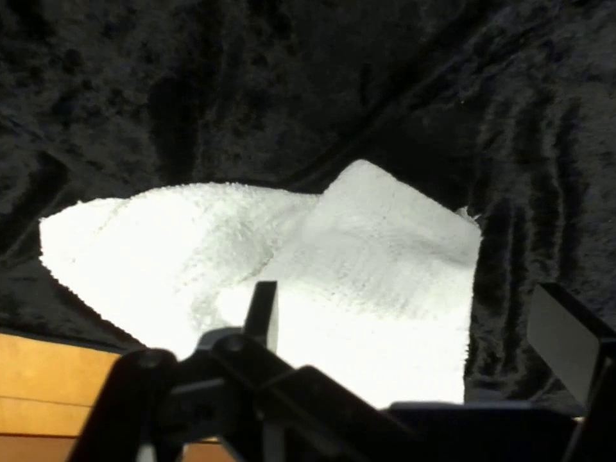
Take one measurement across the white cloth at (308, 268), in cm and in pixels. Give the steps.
Physical size: about 19.1 cm
Edges: (67, 208), (470, 308)
Size in the image = sqrt((470 - 67)^2 + (308 - 208)^2) = 415 px
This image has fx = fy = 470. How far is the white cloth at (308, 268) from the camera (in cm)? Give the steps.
Depth = focal length * physical size / size in the image = 470 * 19.1 / 415 = 21.6 cm
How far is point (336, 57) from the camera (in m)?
0.200
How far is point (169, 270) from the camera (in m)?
0.207
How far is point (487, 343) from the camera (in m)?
0.282
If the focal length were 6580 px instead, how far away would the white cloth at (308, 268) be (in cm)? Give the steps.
Depth = focal length * physical size / size in the image = 6580 * 19.1 / 415 = 302.8 cm
